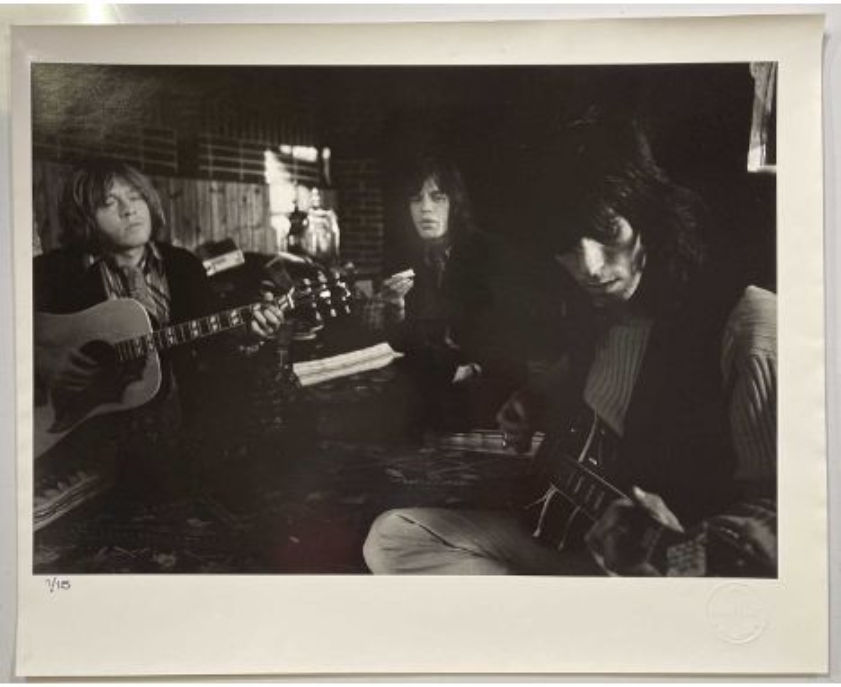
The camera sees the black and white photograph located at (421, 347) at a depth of eighty-two centimetres.
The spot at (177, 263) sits eighty-two centimetres from the camera.
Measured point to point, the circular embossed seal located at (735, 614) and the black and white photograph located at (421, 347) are twenty-six centimetres apart.
